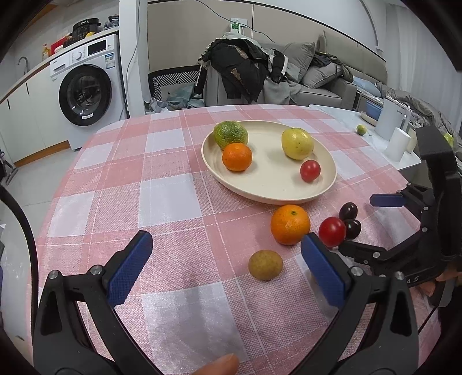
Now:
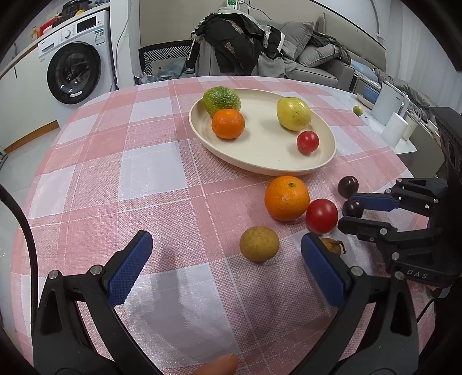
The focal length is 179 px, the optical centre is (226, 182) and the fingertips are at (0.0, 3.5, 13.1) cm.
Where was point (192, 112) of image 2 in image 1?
[204, 146]
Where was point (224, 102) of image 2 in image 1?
[233, 136]
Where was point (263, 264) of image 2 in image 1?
[269, 282]
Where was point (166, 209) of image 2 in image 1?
[183, 236]
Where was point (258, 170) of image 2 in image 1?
[264, 200]
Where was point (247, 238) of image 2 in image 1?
[254, 259]
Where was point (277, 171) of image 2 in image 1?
[282, 200]
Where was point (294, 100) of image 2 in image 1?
[296, 131]
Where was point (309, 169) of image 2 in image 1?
[311, 197]
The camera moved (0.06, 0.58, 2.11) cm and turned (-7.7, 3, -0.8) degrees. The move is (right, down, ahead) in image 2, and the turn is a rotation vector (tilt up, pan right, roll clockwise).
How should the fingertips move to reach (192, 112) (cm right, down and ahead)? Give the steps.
In image 1: (204, 146)
Lens distortion: small
With the camera's turn undone = (204, 146) rotated by (7.7, -3, 0.8) degrees = (194, 119)
Shift in y = 119 - 112 = 7 px, too small to triangulate
Estimated depth ~ 20.2 cm
Right of the camera ~ -4.2 cm
Down from the camera ~ -8.5 cm
Offset = (right, down, depth) - fingertips = (-4.2, -8.5, 20.2) - (0.0, 3.5, 13.1) = (-4.2, -12.0, 7.1) cm
If I closed now, would that point be between the fingertips? no
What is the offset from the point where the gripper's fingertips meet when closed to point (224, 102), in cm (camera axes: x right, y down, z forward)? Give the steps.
In image 1: (233, 136)
Lens distortion: small
With the camera's turn undone = (233, 136) rotated by (7.7, -3, 0.8) degrees = (225, 109)
Shift in y = 109 - 102 = 7 px, too small to triangulate
Estimated depth ~ 20.4 cm
Right of the camera ~ -0.2 cm
Down from the camera ~ -9.9 cm
Offset = (right, down, depth) - fingertips = (-0.2, -9.9, 20.4) - (0.0, 3.5, 13.1) = (-0.2, -13.4, 7.3) cm
If I closed now, would that point be between the fingertips? no
